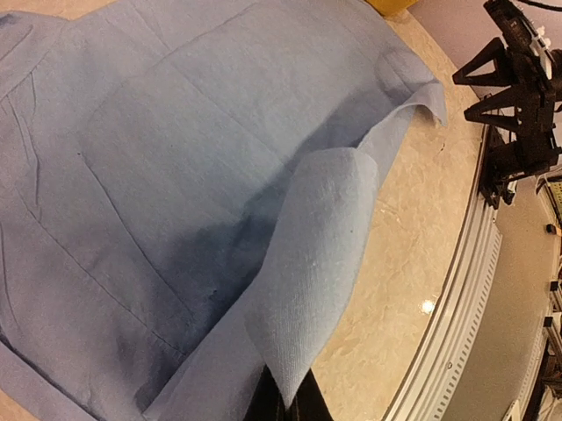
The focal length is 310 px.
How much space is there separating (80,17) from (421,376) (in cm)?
59.2

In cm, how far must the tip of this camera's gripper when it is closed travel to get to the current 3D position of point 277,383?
2.0

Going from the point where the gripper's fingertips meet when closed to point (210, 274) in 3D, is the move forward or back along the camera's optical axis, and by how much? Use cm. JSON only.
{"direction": "forward", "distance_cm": 15.8}

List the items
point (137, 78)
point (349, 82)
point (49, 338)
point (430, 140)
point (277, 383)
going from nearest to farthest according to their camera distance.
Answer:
point (277, 383)
point (49, 338)
point (137, 78)
point (349, 82)
point (430, 140)

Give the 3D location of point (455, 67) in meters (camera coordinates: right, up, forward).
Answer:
(0.369, 0.307, 0.540)

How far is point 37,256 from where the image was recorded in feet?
0.632

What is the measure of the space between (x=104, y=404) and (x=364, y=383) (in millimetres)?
269

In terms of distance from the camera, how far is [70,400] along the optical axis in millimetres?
174

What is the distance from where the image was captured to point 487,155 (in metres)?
0.509

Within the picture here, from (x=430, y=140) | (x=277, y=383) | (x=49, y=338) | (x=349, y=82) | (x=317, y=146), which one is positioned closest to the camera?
(x=277, y=383)

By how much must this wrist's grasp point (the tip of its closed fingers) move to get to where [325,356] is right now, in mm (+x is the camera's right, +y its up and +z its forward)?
(43, -97, 196)

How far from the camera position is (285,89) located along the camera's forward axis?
322 mm

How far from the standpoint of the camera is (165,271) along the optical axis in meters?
0.237

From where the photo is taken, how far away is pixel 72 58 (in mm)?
222

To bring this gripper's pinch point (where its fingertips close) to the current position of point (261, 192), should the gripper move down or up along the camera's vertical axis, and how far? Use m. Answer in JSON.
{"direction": "up", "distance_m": 0.068}

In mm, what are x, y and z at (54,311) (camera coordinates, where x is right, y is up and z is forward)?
(-180, -80, 190)

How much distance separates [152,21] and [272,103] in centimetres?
16.0

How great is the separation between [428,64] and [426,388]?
1.762 feet

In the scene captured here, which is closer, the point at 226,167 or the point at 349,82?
the point at 226,167

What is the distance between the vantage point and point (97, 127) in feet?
0.755

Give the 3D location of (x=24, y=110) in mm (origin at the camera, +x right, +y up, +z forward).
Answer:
(-229, 90, 199)

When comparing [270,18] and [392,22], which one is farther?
[392,22]

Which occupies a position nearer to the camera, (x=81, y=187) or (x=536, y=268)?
(x=81, y=187)

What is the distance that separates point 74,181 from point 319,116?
0.257 m

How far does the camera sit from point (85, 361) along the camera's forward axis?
192mm

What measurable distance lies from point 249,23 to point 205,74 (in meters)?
0.100

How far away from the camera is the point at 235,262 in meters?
0.264
